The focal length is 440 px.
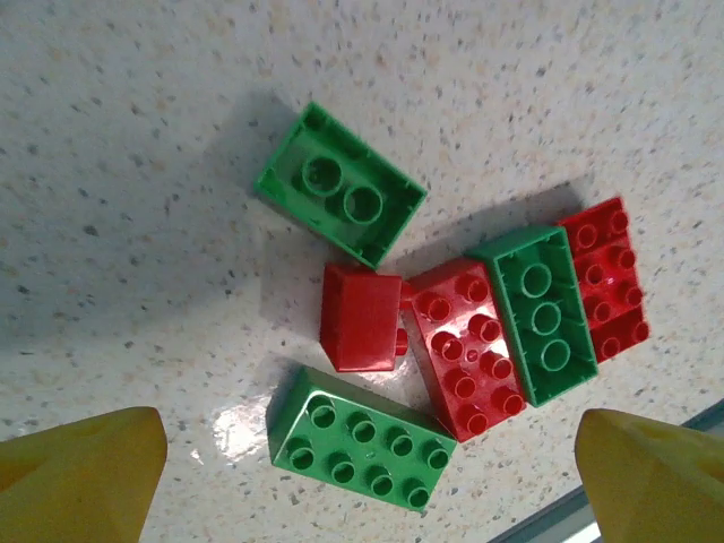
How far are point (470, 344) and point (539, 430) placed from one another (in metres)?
0.072

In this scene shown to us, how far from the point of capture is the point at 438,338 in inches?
6.20

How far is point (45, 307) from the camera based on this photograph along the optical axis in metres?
0.141

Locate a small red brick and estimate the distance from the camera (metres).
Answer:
(362, 318), 0.137 metres

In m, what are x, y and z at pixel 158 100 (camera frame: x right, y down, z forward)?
(-0.066, -0.055, 0.141)

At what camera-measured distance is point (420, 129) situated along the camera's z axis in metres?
0.166

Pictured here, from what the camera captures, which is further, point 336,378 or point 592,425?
point 336,378

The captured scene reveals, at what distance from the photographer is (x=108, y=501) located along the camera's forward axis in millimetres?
75

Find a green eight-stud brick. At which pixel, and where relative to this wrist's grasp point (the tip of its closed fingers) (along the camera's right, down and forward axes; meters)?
[362, 439], offset (-0.001, 0.025, 0.061)

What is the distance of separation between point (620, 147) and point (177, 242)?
186 millimetres

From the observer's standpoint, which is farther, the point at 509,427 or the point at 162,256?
the point at 509,427

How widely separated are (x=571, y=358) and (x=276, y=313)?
0.119m

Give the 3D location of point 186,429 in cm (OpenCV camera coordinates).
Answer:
(-6.4, 5.7, 15.8)

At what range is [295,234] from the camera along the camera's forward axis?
0.159 metres

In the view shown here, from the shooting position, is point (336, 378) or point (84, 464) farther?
point (336, 378)

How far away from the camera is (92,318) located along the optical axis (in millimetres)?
145

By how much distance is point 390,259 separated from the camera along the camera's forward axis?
0.558 feet

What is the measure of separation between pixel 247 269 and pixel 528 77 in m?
0.133

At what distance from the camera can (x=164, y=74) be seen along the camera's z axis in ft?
0.462
